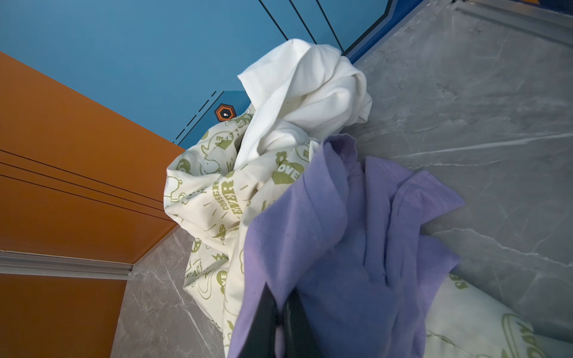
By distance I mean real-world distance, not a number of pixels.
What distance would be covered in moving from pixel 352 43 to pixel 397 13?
92 mm

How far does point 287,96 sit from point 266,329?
0.594 ft

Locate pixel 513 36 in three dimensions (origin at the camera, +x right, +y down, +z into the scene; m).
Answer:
(0.285, -0.156, 0.245)

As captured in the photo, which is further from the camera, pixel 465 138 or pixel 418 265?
pixel 465 138

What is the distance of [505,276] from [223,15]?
18.24 inches

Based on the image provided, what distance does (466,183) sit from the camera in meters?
0.221

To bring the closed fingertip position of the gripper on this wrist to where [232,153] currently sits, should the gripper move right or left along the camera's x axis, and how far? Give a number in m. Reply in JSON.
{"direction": "left", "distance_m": 0.058}

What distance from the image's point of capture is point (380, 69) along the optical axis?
1.164 ft

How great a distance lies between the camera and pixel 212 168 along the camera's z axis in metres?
0.239

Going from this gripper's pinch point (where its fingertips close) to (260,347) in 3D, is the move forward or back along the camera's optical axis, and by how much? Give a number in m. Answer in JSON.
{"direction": "back", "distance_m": 0.036}

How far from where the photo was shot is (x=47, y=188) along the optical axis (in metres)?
0.473

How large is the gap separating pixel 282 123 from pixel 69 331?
91.4 cm

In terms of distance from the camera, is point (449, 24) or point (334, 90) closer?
point (334, 90)

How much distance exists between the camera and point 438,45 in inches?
11.92

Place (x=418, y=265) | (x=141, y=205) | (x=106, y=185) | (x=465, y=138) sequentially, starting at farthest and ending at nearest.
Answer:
1. (x=141, y=205)
2. (x=106, y=185)
3. (x=465, y=138)
4. (x=418, y=265)

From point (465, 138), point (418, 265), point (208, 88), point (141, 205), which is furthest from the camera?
point (141, 205)

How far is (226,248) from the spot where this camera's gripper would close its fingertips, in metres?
0.152

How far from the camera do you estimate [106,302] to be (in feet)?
2.329

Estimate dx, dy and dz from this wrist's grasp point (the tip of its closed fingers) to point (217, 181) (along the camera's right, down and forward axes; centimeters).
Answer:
(-5.9, -4.3, 9.7)

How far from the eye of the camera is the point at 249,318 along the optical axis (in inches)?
3.20

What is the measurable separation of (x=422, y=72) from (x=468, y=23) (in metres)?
0.081

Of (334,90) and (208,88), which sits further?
(208,88)

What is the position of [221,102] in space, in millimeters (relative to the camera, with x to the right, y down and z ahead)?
(-125, -140, 427)

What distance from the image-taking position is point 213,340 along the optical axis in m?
0.367

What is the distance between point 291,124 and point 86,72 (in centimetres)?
37.7

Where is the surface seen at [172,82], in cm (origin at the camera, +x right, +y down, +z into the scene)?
(-20.2, -16.0, 37.8)

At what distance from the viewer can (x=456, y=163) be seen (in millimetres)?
234
